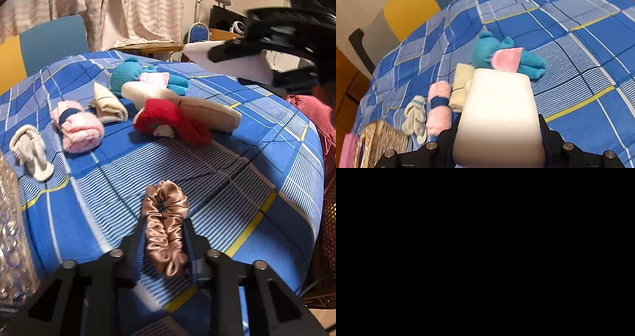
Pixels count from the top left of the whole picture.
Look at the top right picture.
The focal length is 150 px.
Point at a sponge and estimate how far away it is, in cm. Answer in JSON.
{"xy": [499, 121], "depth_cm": 9.5}
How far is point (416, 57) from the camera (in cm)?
61.0
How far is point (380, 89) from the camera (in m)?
0.585
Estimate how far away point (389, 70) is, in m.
0.617
